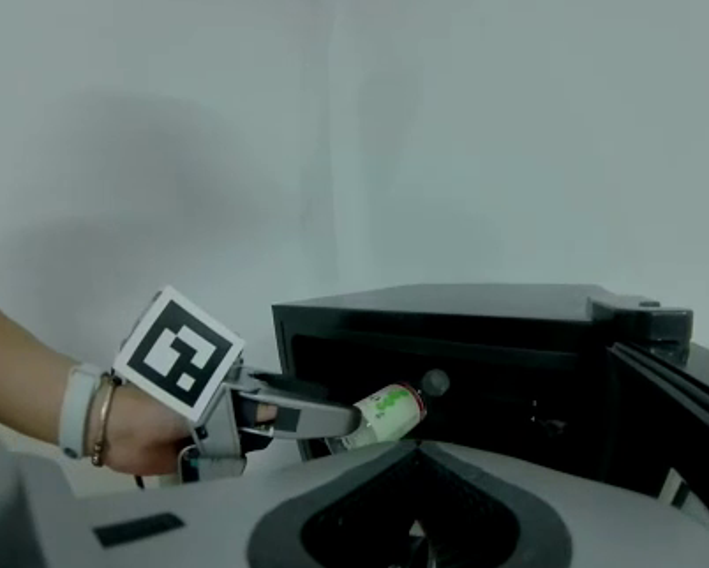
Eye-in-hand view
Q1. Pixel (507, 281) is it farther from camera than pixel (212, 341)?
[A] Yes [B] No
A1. A

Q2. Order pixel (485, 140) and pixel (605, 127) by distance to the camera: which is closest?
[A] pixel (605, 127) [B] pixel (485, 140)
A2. A

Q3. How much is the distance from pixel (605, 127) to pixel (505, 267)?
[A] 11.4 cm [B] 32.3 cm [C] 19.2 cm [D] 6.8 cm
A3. B

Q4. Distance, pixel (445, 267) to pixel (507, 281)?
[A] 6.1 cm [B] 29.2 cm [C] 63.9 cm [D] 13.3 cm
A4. D

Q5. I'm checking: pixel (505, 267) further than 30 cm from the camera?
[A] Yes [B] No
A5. A

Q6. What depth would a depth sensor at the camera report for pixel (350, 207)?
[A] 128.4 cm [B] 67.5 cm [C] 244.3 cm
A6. B

